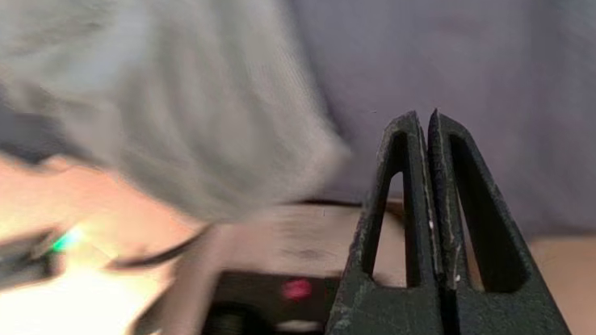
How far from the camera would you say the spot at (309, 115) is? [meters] roughly 0.426 meters
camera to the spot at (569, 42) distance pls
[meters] roughly 0.346 meters
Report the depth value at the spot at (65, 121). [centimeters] roughly 50.3 centimeters
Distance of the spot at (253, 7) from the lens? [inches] roughly 17.7 inches
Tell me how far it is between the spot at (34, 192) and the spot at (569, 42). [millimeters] roughly 1406 millimeters
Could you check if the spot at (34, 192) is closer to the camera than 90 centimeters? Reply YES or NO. NO
